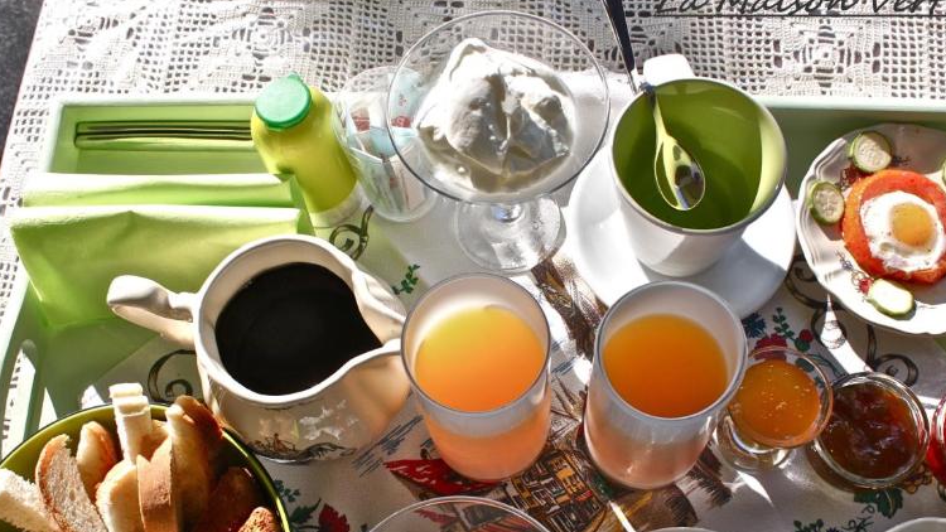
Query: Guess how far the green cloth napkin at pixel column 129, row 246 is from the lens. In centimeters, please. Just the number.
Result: 69.8
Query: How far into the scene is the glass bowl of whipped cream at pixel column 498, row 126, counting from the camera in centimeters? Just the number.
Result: 64.5
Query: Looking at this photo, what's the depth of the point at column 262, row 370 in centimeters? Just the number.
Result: 65.9
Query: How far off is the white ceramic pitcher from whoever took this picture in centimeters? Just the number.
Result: 62.4
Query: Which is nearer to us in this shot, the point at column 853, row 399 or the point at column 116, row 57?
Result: point at column 853, row 399
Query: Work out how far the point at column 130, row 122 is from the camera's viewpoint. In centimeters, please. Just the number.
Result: 76.3
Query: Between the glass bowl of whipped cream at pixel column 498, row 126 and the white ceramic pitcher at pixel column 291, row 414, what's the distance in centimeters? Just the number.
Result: 18.1
